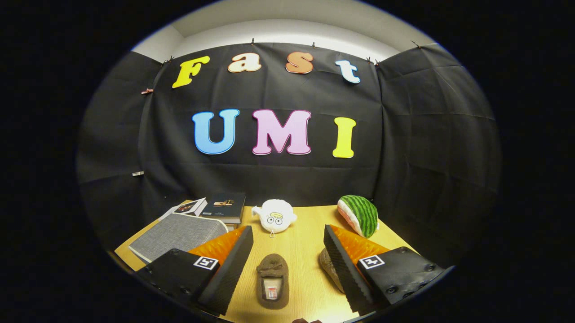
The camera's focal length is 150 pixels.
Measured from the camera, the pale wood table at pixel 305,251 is 44.0 centimetres away.
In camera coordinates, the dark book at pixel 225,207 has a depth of 55.1 centimetres.
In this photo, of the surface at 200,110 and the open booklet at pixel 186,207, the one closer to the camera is the open booklet at pixel 186,207.
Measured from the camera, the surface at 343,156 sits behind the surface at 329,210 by 17.2 centimetres.
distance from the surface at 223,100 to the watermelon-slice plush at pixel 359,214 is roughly 99.3 centimetres
